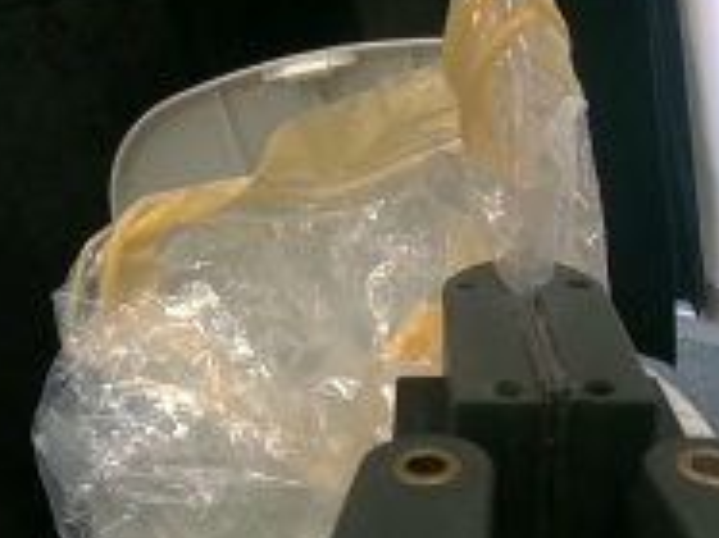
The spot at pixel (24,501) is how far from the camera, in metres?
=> about 1.221 m
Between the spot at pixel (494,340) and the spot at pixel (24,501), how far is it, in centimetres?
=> about 126.9 cm
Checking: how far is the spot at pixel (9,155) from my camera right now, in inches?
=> about 44.0 in
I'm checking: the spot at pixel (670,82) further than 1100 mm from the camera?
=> yes
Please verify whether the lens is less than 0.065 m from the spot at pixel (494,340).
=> no
